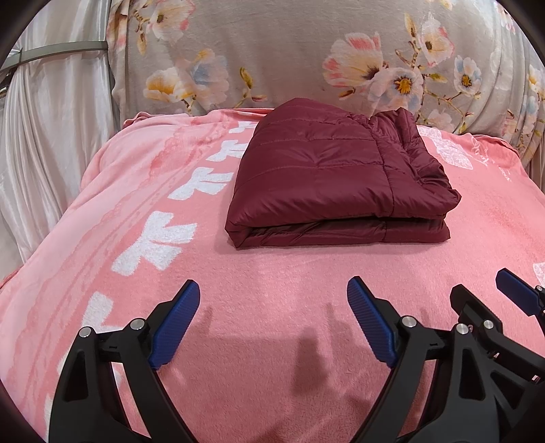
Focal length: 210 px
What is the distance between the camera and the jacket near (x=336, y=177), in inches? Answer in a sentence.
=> Along the camera's viewing axis, the jacket near (x=336, y=177) is 7.2 in out.
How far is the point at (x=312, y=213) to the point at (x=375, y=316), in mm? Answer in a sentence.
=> The point at (x=375, y=316) lies at a distance from the point at (x=312, y=213) of about 113 mm.
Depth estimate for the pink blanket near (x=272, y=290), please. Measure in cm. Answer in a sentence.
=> Looking through the camera, the pink blanket near (x=272, y=290) is about 16.7 cm away.
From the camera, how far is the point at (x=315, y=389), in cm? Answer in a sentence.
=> From where the picture was taken, the point at (x=315, y=389) is about 9.8 cm away.
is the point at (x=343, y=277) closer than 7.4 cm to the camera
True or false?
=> False.
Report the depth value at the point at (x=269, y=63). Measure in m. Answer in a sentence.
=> The camera is separated from the point at (x=269, y=63) by 0.457 m.
